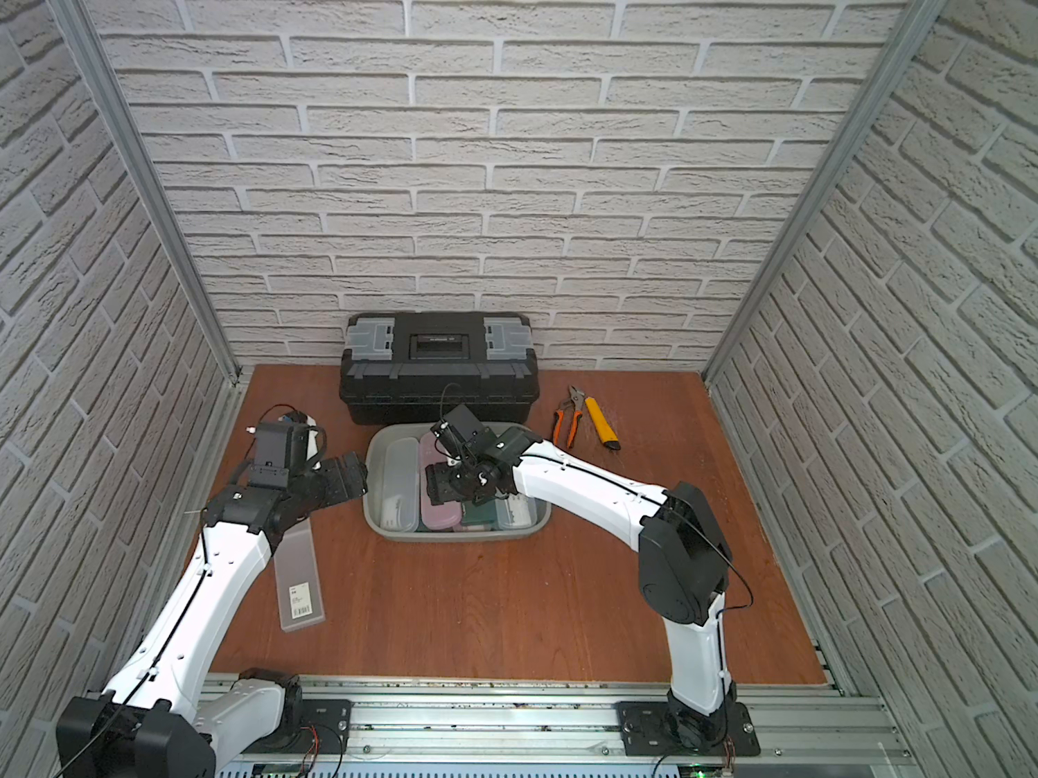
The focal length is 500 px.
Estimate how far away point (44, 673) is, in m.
0.70
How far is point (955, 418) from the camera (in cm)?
66.3
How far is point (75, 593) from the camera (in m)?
0.75
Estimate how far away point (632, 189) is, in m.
0.92
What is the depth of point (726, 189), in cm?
92.2
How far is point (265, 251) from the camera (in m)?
1.02
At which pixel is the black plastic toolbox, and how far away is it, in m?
(449, 365), 0.998 m
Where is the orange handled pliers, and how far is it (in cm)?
(575, 398), 117.1 cm
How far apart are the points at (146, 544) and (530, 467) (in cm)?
75.2
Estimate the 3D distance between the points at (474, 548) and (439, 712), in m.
0.28
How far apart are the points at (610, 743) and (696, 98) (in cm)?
100.8
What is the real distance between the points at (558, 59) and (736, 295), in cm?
63.7
